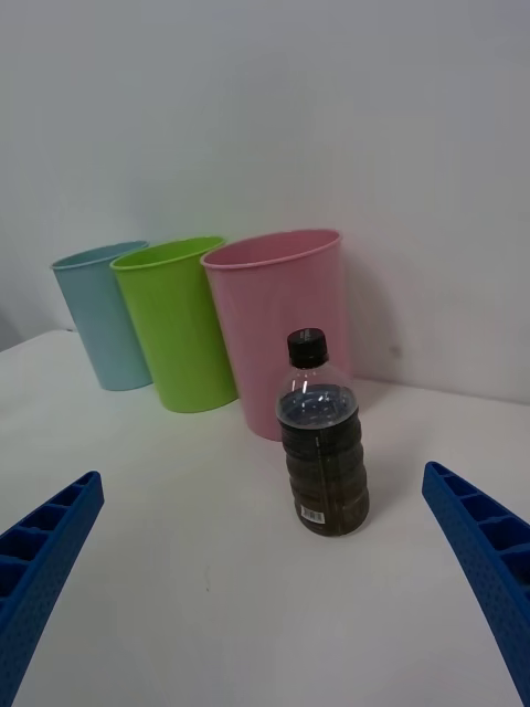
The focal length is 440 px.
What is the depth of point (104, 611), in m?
0.356
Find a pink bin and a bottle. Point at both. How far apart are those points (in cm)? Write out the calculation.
Pink bin: pixel (277, 322), depth ≈ 44.7 cm
Bottle: pixel (322, 436), depth ≈ 33.7 cm
Difference in the image plane ≈ 10.2 cm
Depth difference = 44.7 - 33.7 = 11.0 cm
Straight-line distance = sqrt(difference in the image plane^2 + depth difference^2) = sqrt(10.2^2 + 11.0^2) = 15.0 cm
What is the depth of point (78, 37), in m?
0.656
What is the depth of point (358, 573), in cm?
34.5
